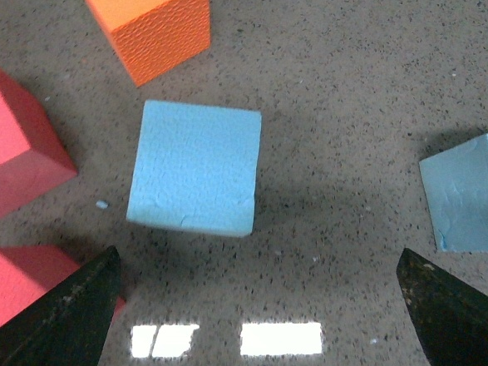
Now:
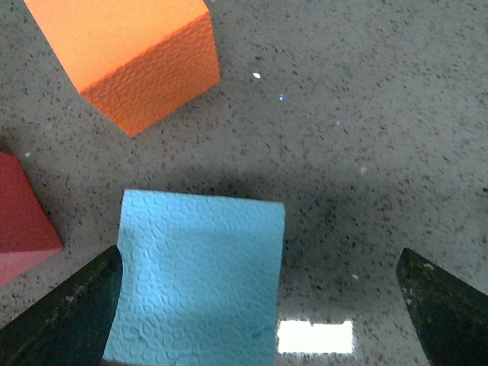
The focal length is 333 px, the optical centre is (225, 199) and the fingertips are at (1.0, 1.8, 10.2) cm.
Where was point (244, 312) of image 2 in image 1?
[232, 185]
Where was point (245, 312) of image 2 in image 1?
[233, 185]
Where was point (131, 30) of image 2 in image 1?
out of view
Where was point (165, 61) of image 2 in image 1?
[172, 17]
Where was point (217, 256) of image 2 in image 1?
[213, 147]
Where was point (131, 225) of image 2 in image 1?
[150, 125]
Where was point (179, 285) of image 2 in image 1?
[184, 167]
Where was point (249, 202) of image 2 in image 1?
[236, 111]
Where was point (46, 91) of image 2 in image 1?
[64, 48]
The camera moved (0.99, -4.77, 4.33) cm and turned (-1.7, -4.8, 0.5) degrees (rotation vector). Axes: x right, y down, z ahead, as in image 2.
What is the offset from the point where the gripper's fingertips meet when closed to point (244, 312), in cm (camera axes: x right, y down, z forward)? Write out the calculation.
Same point in image 1: (232, 185)
Lens distortion: small
Corrected for the turn = (232, 185) rotated by (1.7, 4.8, -0.5) degrees = (260, 175)
Disparity in y = 175 − 312 = -137 px
Pixels from centre = 175 − 199 = -24 px
Depth = (focal length × move down − pixels from centre × move ahead) / disparity = (333 × (-4.77) − (-24) × 4.33) / (-137) = (-1588.41 − (-103.92)) / (-137) = -1484.49 / (-137) = 10.8 cm
Right of the camera = (x − centre x) × depth / focal length = (244 − 225) × 10.8 / 333 = 0.6 cm
Down from the camera = (y − centre y) × depth / focal length = (312 − 199) × 10.8 / 333 = 3.7 cm
Offset = (right, down, depth) − fingertips = (0.6, 3.7, 10.8) − (1.0, 1.8, 10.2) = (-0.4, 1.9, 0.6) cm
Is that point where the fingertips would close? no
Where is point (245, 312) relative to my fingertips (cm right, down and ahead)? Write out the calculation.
Same point in image 1: (233, 185)
Lens distortion: small
Corrected for the turn = (233, 185) rotated by (1.7, 4.8, -0.5) degrees = (261, 175)
Disparity in y = 175 − 312 = -137 px
Pixels from centre = 175 − 199 = -24 px
Depth = (focal length × move down − pixels from centre × move ahead) / disparity = (333 × (-4.77) − (-24) × 4.33) / (-137) = (-1588.41 − (-103.92)) / (-137) = -1484.49 / (-137) = 10.8 cm
Right of the camera = (x − centre x) × depth / focal length = (245 − 225) × 10.8 / 333 = 0.6 cm
Down from the camera = (y − centre y) × depth / focal length = (312 − 199) × 10.8 / 333 = 3.7 cm
Offset = (right, down, depth) − fingertips = (0.6, 3.7, 10.8) − (1.0, 1.8, 10.2) = (-0.4, 1.9, 0.6) cm
Is that point where the fingertips would close? no
